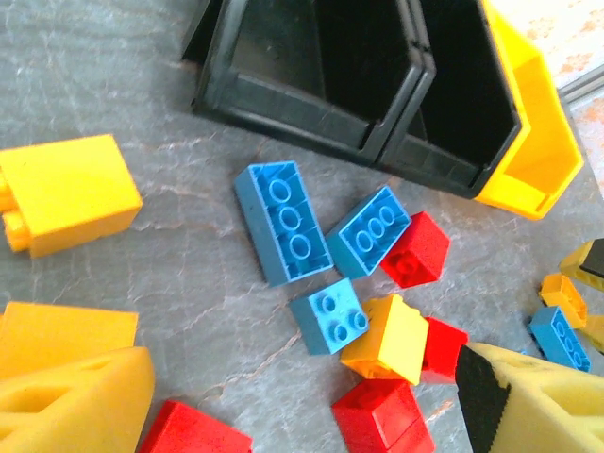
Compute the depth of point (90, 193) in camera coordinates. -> ~13.6 cm
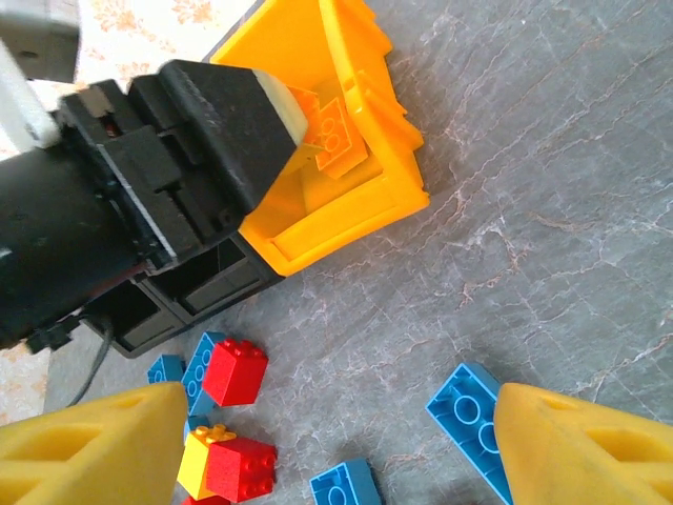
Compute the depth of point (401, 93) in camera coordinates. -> ~29.4 cm
